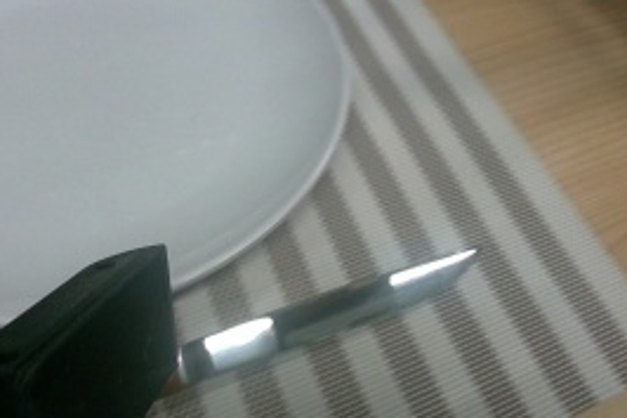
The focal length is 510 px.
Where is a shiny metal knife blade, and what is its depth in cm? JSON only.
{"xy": [324, 315], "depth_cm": 16.8}
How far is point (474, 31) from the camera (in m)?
0.249
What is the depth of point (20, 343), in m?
0.060
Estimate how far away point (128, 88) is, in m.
0.211
